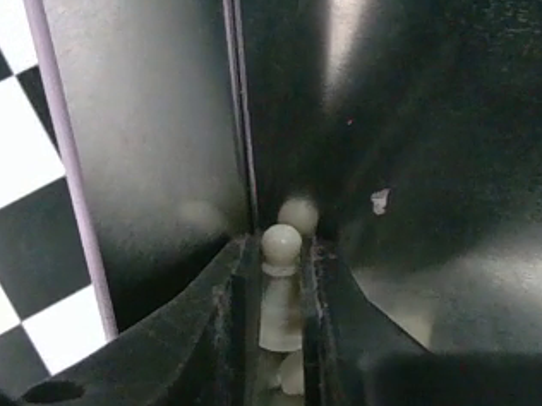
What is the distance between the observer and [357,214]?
0.17 metres

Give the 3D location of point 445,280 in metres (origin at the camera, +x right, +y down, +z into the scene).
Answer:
(0.040, 0.018, 0.170)

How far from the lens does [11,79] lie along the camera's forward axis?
212mm

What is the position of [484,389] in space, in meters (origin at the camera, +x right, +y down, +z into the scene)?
(0.010, 0.008, 0.034)

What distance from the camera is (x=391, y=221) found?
168 mm

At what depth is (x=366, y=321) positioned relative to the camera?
9.6 centimetres

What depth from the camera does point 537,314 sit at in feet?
0.54

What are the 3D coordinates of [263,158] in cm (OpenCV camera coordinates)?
(-0.2, -1.0, 16.9)

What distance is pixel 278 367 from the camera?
170 mm

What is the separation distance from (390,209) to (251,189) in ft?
0.10

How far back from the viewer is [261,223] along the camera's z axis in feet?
0.58

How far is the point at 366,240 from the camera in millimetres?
172

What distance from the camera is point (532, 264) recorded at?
6.32 inches
